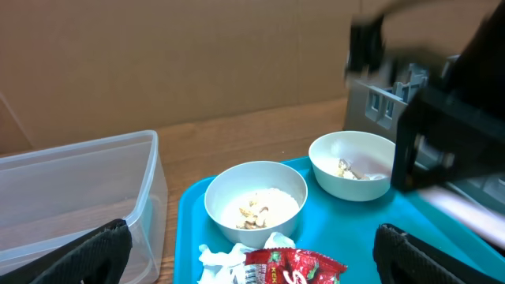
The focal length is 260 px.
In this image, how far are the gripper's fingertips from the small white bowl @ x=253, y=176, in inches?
10.3 inches
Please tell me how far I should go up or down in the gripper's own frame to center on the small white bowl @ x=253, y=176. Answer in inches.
4.9 inches down
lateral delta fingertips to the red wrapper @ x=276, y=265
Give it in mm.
19 millimetres to the right
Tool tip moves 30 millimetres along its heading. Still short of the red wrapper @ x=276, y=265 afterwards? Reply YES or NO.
YES
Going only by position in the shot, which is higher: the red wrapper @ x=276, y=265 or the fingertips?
the fingertips
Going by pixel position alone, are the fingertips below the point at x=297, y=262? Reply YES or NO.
NO
